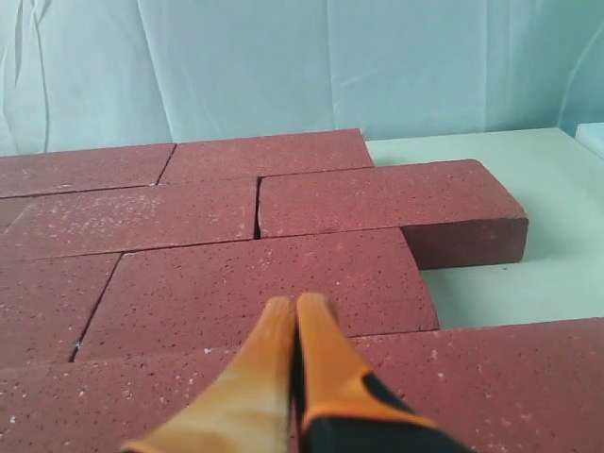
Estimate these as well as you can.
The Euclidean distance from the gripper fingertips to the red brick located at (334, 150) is 17 inches.
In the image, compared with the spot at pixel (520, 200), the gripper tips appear lower.
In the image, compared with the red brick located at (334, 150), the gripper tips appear lower.
